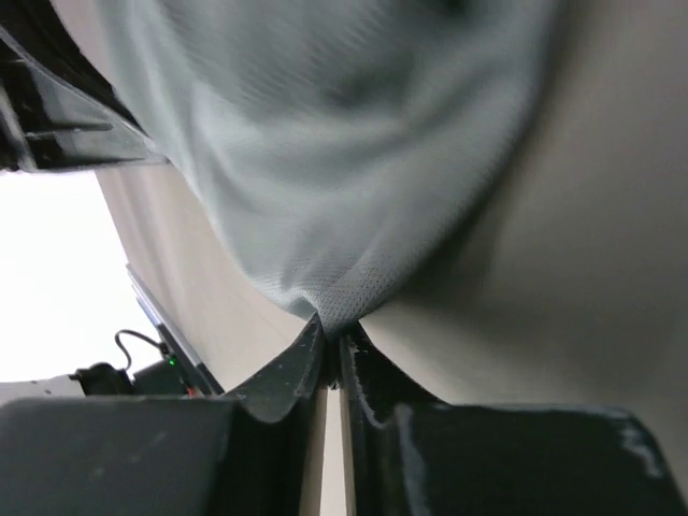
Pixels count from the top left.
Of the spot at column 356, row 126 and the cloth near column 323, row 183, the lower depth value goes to the spot at column 356, row 126.
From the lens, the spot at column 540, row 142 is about 82 mm away.
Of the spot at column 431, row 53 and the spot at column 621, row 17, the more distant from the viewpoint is the spot at column 431, row 53.
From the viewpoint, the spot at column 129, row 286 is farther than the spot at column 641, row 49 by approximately 762 mm.
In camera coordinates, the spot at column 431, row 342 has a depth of 135 mm.
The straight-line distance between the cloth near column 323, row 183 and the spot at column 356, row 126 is 26 mm.
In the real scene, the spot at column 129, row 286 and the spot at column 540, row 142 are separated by 878 mm, point to point.
